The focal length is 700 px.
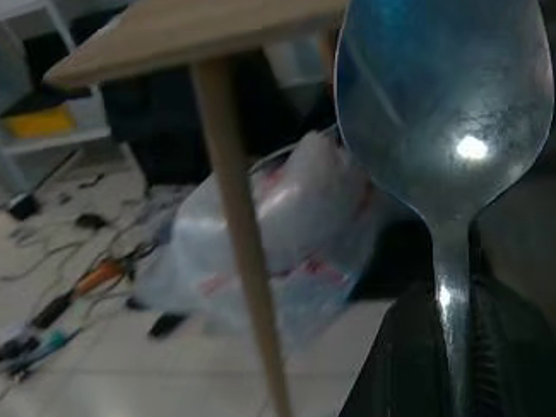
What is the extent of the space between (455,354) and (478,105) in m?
0.047

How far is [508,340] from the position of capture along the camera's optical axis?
0.079 m

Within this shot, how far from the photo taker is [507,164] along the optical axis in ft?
0.376

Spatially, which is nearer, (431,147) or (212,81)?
(431,147)

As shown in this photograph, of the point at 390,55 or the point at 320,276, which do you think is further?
the point at 320,276

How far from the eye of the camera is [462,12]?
119mm

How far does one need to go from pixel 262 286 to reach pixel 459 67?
0.849m

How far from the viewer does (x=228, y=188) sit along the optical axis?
0.888 m

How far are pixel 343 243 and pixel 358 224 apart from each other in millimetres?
48

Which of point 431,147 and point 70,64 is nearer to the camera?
point 431,147

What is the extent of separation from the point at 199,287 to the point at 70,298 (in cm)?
50.5

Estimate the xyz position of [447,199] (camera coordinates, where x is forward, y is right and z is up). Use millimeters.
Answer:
(114, 29, 2)

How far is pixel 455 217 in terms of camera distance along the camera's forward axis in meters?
0.113

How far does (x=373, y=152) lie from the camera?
120mm

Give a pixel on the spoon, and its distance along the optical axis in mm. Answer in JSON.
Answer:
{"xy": [443, 67], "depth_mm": 118}

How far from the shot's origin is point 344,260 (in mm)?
1254

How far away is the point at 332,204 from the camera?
4.079 ft

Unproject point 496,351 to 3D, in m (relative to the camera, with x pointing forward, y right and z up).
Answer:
(0.077, 0.025, -0.017)
